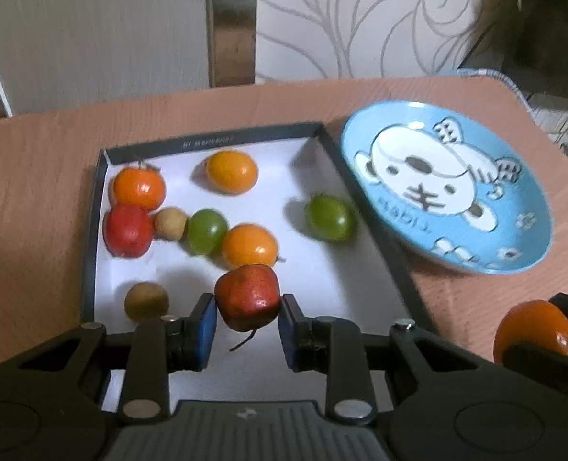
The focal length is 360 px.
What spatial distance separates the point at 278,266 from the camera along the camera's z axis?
22.5cm

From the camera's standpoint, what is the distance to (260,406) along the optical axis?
6.3 centimetres

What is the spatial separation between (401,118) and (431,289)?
0.171 m

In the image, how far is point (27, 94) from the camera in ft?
1.094

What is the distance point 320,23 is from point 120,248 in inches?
16.36

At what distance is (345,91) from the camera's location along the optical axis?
38.4 cm

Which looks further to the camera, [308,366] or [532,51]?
[532,51]

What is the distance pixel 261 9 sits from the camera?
1.324 feet

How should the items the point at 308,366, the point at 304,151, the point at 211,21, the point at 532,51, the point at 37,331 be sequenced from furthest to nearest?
the point at 532,51, the point at 211,21, the point at 304,151, the point at 37,331, the point at 308,366

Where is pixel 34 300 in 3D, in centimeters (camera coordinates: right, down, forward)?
(-15.9, 4.7, 18.8)

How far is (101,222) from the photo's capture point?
20.4cm

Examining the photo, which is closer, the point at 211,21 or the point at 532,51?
the point at 211,21

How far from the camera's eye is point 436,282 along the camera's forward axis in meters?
0.229

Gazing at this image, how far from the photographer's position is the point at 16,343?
0.167 metres

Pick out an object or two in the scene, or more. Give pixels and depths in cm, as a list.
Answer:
- box (98, 225): 20.0 cm
- red apple (248, 302): 12.9 cm
- blue plate (534, 249): 22.9 cm

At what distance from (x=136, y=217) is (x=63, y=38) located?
0.277 metres

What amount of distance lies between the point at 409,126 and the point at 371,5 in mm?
253

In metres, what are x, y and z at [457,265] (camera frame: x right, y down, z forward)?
(0.113, 0.023, 0.212)
